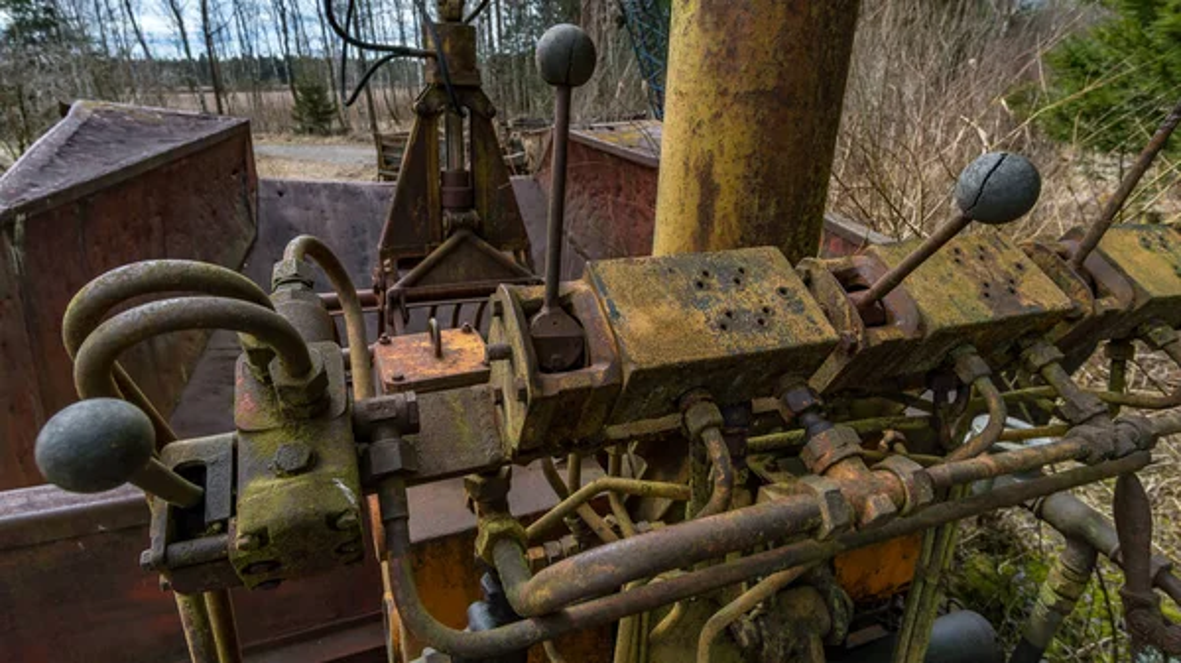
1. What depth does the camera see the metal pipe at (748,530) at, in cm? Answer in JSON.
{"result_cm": 46}
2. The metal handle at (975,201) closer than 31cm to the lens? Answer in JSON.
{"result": false}
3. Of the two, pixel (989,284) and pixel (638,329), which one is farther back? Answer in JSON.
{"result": "pixel (989,284)"}
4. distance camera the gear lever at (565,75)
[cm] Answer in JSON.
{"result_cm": 47}
